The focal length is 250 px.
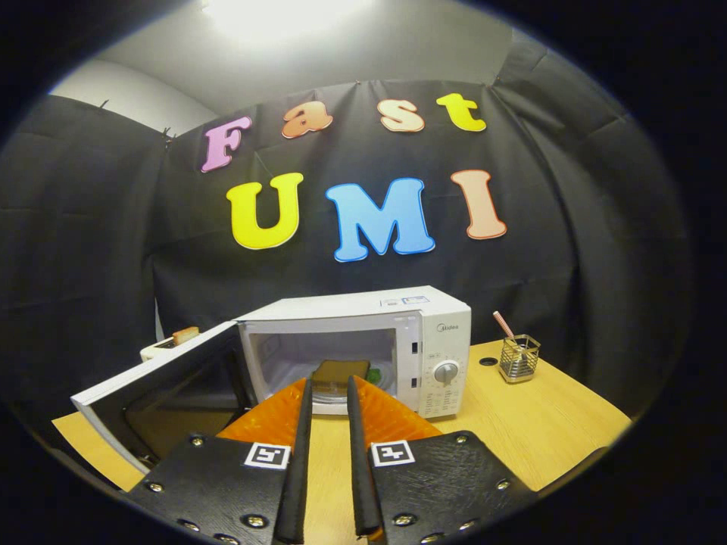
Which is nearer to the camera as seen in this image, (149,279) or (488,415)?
(488,415)

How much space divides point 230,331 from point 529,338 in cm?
61.9

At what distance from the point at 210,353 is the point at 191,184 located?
965mm

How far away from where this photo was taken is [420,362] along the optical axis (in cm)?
34.1

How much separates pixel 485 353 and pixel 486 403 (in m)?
0.286

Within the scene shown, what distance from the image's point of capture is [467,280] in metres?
0.749

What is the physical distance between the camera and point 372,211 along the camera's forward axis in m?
0.777

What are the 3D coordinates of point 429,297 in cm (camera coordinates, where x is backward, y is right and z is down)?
(-44.5, 12.3, 5.2)

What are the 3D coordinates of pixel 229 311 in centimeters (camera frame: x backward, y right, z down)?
(-80.2, -48.5, 16.2)

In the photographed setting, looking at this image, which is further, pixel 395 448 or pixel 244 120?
pixel 244 120

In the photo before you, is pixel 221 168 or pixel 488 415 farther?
pixel 221 168

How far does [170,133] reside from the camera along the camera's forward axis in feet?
2.815

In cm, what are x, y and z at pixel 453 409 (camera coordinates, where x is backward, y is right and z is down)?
(-33.9, 16.2, 26.0)

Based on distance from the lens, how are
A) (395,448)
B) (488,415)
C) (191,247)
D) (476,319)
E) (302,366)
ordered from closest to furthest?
(395,448), (488,415), (302,366), (476,319), (191,247)

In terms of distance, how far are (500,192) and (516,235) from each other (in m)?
0.184

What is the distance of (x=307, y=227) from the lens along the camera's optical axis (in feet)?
2.601

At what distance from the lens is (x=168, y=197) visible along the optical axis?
816 mm

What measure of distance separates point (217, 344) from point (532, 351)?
23.31 inches

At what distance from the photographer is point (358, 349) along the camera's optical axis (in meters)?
0.597

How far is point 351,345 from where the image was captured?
59.9 centimetres

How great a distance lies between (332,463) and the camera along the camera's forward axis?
0.830 feet

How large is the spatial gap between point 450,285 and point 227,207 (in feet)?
2.811

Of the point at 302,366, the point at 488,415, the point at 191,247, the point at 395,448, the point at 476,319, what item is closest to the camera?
the point at 395,448
